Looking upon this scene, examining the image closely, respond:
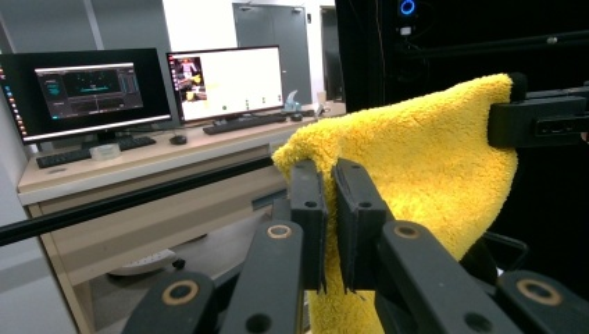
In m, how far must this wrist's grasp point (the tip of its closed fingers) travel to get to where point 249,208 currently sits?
1.439

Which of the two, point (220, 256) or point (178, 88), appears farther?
point (220, 256)

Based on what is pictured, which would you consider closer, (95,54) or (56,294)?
(56,294)

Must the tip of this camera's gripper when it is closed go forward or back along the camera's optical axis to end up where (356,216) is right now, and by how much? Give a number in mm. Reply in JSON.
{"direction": "back", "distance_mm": 36}

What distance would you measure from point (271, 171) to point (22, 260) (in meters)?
1.003

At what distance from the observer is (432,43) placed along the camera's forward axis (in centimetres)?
128.7

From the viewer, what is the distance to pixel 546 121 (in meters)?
0.151

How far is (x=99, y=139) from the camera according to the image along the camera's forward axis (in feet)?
4.868

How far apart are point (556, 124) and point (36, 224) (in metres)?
0.986

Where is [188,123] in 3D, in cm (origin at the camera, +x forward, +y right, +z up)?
(158.6, -56.2, 23.2)

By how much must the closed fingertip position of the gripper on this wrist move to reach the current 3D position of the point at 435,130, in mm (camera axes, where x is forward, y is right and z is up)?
(43, 64, 27)

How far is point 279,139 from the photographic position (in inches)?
58.30

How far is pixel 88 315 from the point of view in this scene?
1.275 metres

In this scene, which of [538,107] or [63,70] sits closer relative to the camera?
[538,107]

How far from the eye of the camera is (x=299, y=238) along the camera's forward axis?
69mm

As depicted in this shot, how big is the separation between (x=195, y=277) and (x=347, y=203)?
0.139ft

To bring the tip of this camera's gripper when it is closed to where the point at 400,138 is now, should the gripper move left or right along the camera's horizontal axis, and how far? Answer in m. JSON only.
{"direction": "right", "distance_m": 0.041}

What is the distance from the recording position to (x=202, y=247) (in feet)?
6.179

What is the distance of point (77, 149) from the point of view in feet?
4.196

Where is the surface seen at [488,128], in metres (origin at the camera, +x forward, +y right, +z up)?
(0.165, 0.107, 0.021)

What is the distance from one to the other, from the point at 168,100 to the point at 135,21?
0.451 metres

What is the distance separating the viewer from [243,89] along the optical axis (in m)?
1.679

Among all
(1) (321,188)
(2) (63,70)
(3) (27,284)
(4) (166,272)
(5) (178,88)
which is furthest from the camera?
(4) (166,272)

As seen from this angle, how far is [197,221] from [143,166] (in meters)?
0.372

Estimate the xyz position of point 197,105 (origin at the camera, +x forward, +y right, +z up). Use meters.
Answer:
(1.584, -0.510, 0.327)

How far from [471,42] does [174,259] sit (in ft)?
5.761

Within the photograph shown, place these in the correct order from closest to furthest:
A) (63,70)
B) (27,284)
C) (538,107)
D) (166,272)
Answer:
(538,107) < (27,284) < (63,70) < (166,272)
